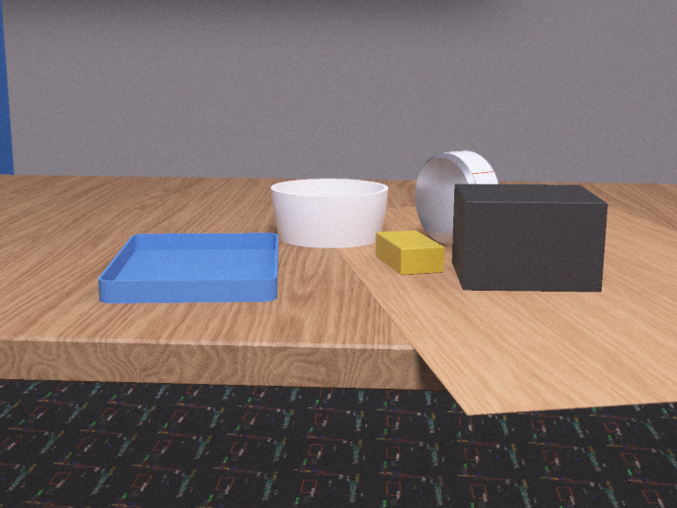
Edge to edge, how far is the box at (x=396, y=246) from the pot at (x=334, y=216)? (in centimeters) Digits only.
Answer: 3.8
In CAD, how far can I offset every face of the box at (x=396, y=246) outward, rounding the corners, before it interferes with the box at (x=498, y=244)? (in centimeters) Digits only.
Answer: 1.0
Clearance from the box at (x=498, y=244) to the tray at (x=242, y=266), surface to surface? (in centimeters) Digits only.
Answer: 13.8
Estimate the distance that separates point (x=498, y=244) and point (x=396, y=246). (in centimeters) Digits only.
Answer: 9.4
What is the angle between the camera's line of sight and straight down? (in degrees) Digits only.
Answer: 77
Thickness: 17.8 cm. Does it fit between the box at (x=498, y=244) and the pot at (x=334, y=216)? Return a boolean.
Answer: False
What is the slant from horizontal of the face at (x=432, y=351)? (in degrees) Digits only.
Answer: 0
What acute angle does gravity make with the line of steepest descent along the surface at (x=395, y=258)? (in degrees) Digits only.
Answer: 0
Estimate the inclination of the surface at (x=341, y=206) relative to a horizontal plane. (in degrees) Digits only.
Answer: 85
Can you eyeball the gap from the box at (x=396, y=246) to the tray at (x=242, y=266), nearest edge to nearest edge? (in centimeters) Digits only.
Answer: 8.4
